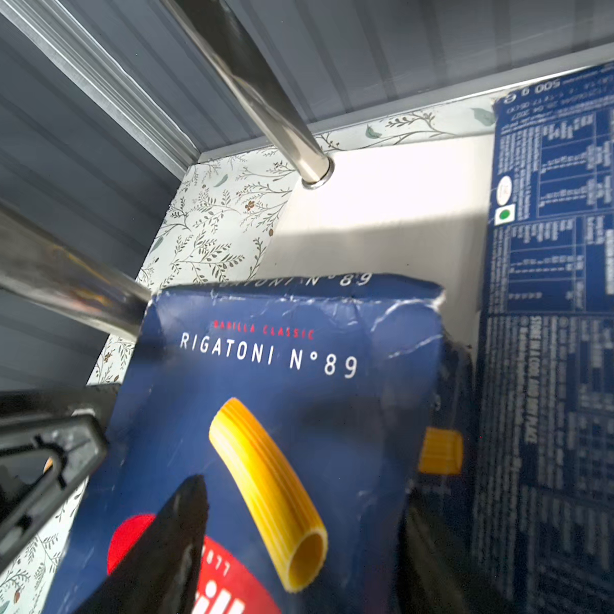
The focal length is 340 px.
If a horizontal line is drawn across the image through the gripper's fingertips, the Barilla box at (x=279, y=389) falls above it.
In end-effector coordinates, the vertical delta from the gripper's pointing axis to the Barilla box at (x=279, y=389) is 1.5 cm up.
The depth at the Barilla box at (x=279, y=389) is 11.1 cm.
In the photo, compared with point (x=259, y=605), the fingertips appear higher.
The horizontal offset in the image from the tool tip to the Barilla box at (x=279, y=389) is 0.7 cm left.
